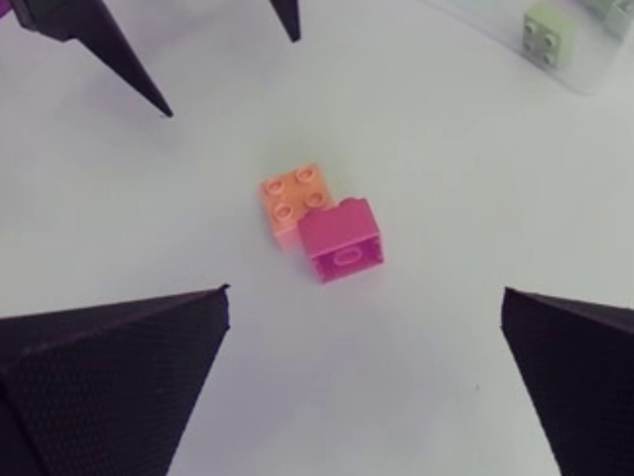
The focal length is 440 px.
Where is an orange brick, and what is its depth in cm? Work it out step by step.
Position in the image: (295, 192)
Edges: (267, 217), (329, 193)
Span in the image = √((329 - 267)² + (217 - 193)²) = 66 px
True span ≈ 3.1 cm
Distance from the camera = focal length · true span / span in the image = 440 · 3.1 / 66 = 20.7 cm
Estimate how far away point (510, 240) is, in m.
0.209
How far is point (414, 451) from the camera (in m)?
0.159
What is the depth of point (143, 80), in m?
0.186
